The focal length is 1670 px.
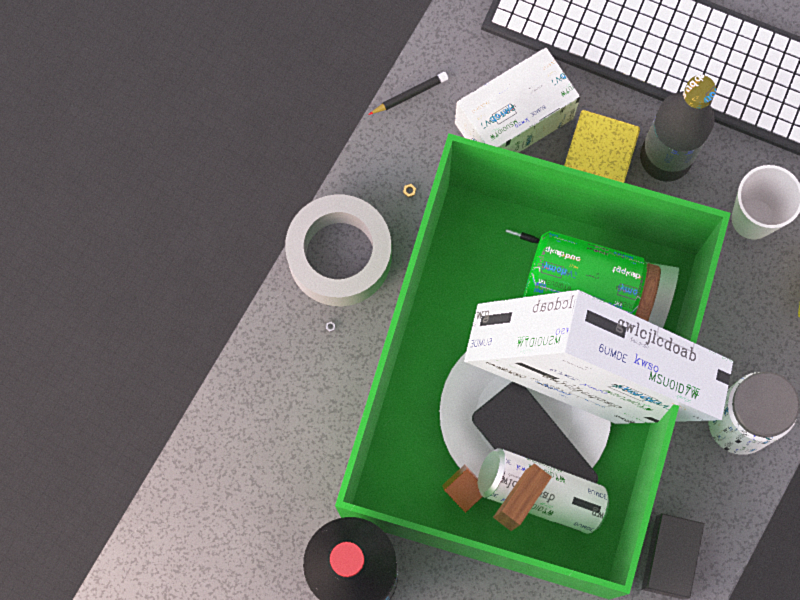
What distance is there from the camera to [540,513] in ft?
5.700

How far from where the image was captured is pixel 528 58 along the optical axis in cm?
184.0

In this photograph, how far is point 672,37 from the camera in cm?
190.8

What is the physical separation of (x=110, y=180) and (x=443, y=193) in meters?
0.931

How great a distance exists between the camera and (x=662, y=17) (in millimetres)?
1913

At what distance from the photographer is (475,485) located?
5.782 ft

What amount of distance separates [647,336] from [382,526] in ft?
1.121

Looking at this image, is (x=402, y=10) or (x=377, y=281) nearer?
(x=377, y=281)

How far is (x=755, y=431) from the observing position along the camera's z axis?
5.541 ft

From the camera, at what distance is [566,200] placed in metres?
1.813

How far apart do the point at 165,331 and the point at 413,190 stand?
0.797 m

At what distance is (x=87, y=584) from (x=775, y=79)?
95.0 cm

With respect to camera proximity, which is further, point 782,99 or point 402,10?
point 402,10

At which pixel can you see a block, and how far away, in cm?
(522, 497), 167.8 cm

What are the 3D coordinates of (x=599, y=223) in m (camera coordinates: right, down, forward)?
(0.222, -0.085, 1.861)

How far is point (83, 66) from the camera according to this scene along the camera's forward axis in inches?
104.51

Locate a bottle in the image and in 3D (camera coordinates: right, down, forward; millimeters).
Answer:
(350, 561), at (-44, 234, 1497)

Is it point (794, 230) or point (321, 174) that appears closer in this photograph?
point (794, 230)

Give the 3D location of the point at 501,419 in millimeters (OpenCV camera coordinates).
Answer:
(109, 128, 1797)
